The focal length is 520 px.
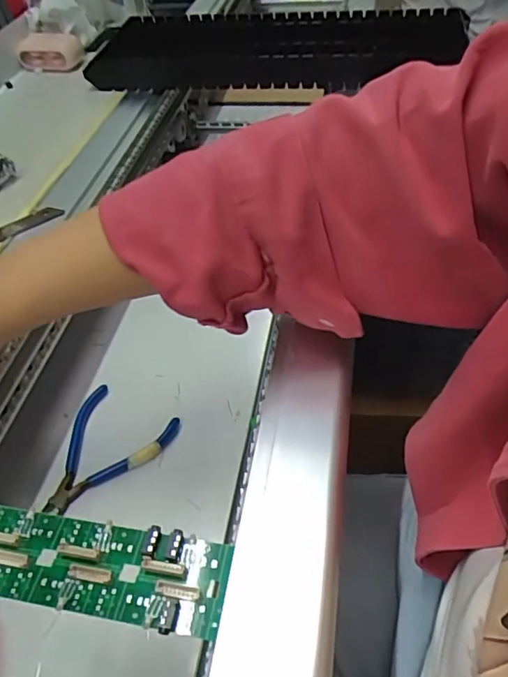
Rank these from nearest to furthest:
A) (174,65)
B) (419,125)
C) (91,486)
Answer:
(419,125)
(91,486)
(174,65)

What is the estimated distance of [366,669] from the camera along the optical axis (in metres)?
0.38

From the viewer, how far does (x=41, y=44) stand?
24.09 inches

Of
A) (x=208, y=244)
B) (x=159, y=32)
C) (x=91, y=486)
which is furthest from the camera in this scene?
(x=159, y=32)

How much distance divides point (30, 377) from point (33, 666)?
18.4cm

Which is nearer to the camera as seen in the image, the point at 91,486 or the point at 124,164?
the point at 91,486

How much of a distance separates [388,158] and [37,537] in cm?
25.3

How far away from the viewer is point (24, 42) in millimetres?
616

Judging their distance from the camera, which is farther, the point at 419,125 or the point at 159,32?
the point at 159,32

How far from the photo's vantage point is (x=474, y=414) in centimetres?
28.6

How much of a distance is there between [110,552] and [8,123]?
0.52 m

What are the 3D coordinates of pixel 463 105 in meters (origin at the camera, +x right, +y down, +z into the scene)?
(0.089, -0.099, 0.224)

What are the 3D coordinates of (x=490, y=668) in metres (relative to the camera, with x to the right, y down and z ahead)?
(0.105, 0.147, 0.234)

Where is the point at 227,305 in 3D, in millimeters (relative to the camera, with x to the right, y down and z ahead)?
(-14, -18, 285)

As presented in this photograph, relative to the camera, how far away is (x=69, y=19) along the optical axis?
63.0 centimetres

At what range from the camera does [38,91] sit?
1.974 feet

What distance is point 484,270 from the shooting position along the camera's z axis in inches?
9.82

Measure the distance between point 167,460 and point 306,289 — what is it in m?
0.20

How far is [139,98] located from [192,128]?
0.378 ft

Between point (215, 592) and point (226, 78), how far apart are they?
0.49 meters

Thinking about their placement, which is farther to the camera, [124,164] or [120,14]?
[120,14]

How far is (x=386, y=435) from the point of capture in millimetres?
915

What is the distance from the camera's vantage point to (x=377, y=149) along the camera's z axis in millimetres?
247
